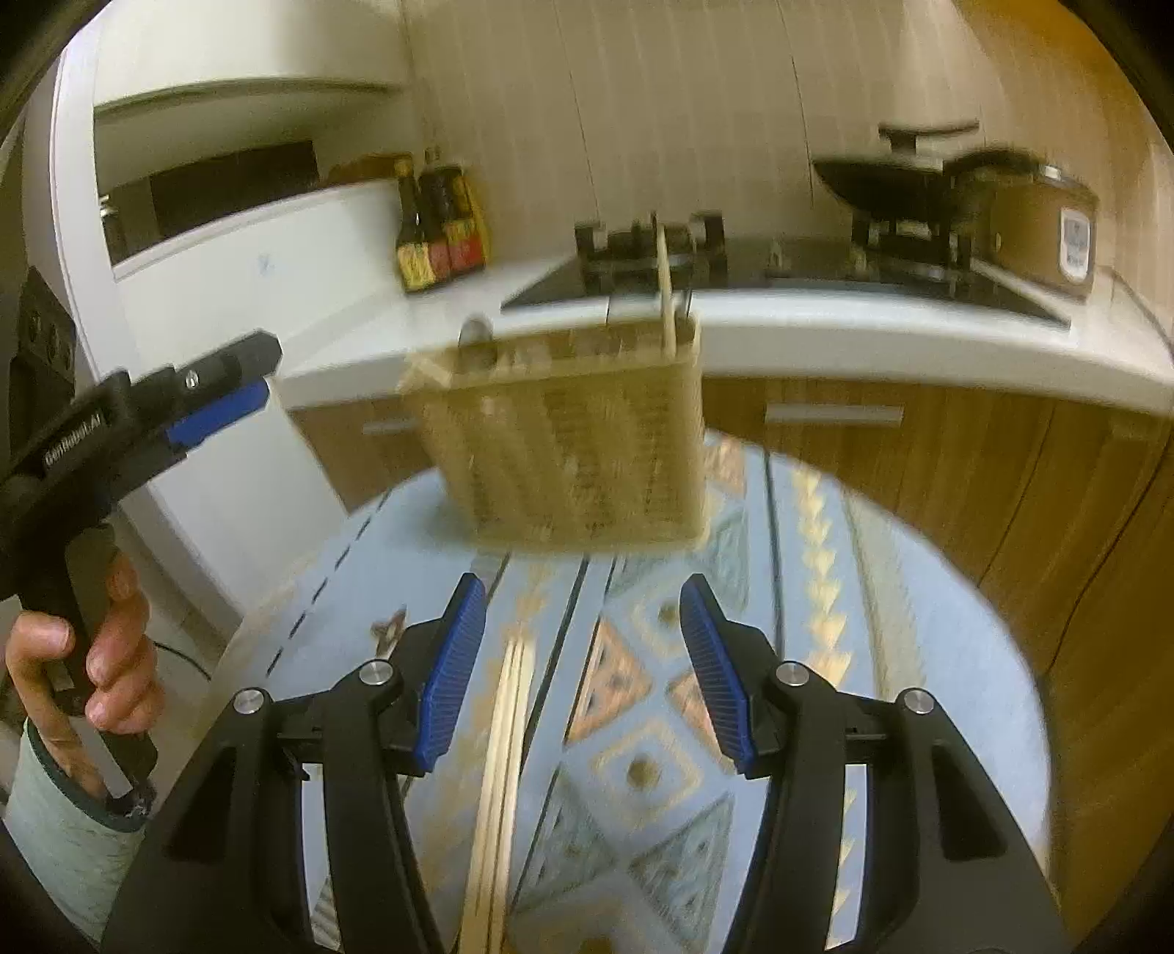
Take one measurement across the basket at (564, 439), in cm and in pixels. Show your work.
Real size: about 15.8 cm
Opposite edges: (537, 332), (625, 549)
Apparent size = sqrt((625 - 537)^2 + (549 - 332)^2) = 234 px
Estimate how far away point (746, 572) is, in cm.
27.6
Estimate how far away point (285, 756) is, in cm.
5.8
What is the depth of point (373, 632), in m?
0.295
